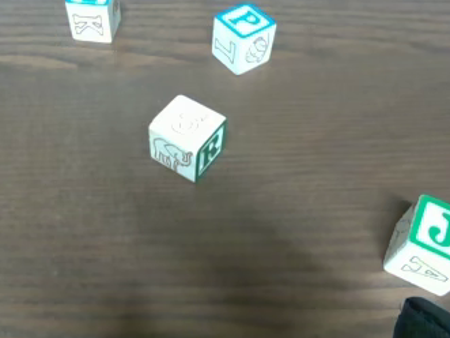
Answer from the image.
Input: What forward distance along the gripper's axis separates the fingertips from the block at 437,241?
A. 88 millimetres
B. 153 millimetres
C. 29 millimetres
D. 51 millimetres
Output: A
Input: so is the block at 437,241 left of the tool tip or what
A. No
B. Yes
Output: A
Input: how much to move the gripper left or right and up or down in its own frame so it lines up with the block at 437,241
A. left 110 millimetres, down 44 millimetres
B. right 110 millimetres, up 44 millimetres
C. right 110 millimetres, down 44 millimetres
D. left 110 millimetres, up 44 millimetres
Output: C
